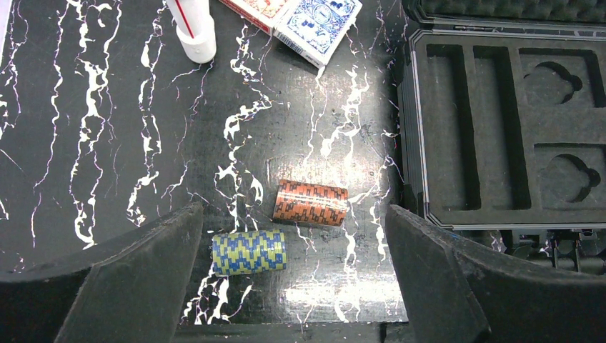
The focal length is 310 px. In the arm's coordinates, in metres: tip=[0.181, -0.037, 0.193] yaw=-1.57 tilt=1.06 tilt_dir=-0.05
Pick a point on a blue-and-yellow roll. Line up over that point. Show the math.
Blue-and-yellow roll: pixel (249, 253)
Going straight down, the gripper lands at: (278, 222)
Gap right in the image ≈ -0.027 m
Gap up in the image ≈ -0.029 m
Image right, in the arm's axes = (cos(yaw), sin(yaw)) = (cos(-1.57), sin(-1.57)) = (0.001, -1.000)
Image up, in the arm's axes = (-sin(yaw), cos(yaw)) = (1.000, 0.001)
Move = gap right · image right + gap up · image up = -0.027 · (0.001, -1.000) + (-0.029) · (1.000, 0.001) = (-0.029, 0.027) m
Target = tip + move = (0.181, -0.037) + (-0.029, 0.027) = (0.152, -0.010) m
Length of the move = √((-0.029)² + 0.027²) = 0.040 m
Lined up to begin with (within 0.02 m)? 0.040 ≥ 0.02, so no
